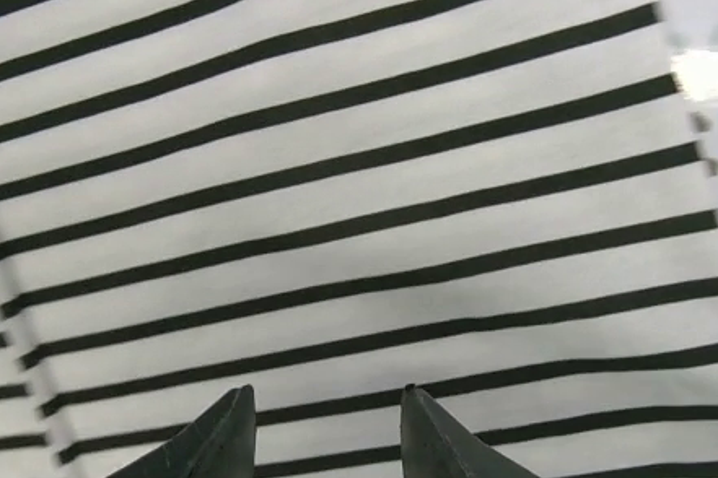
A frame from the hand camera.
What is the projected distance from the fingertips to the striped cloth seen at <336, 173> along the approach direction?
Options: 8.0 cm | 14.6 cm

8.0 cm

